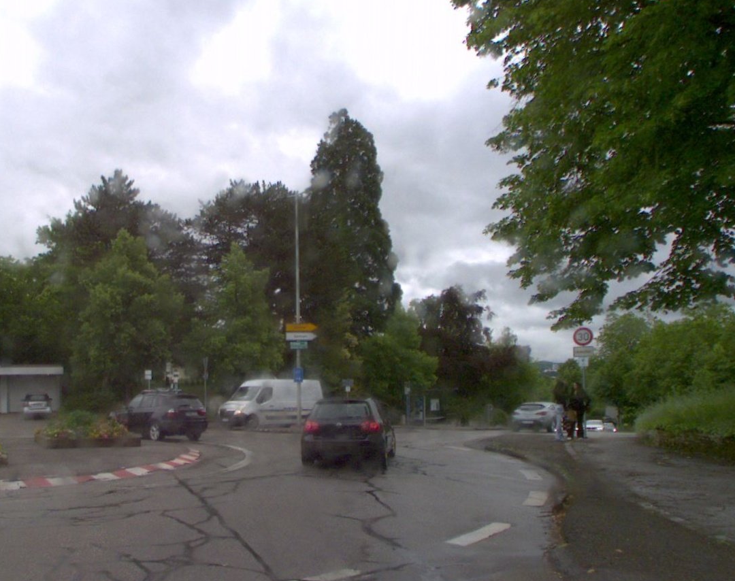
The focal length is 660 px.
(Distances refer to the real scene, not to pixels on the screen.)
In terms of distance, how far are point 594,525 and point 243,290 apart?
34666 millimetres

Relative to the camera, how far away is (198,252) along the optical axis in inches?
2006

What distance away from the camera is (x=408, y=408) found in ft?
170

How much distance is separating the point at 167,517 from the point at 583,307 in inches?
386

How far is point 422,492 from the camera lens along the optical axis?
404 inches

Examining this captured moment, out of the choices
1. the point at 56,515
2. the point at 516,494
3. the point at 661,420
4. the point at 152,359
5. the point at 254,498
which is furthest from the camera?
the point at 152,359

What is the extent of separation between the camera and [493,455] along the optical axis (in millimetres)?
16536

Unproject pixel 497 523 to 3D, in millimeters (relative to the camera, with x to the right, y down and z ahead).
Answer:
(1407, 2639, 7954)

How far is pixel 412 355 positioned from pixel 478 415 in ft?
39.1

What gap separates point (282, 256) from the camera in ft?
174

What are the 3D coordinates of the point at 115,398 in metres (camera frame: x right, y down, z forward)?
(-16.48, 6.80, 40.62)

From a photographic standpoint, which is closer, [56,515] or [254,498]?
[56,515]

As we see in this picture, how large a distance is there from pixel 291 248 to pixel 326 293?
16.2 ft

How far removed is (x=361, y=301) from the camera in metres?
56.6

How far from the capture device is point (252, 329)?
4128cm

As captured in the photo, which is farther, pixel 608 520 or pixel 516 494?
pixel 516 494

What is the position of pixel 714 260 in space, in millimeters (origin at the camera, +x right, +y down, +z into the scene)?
(5009, -338, 12079)

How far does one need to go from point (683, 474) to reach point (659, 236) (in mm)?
3765

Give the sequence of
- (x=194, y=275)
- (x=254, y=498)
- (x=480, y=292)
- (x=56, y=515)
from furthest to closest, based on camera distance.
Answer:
1. (x=480, y=292)
2. (x=194, y=275)
3. (x=254, y=498)
4. (x=56, y=515)

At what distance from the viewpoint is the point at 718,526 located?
25.6 feet

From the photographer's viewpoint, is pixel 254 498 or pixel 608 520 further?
pixel 254 498

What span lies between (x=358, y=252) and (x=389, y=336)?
1216cm

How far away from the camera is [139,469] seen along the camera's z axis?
39.5ft
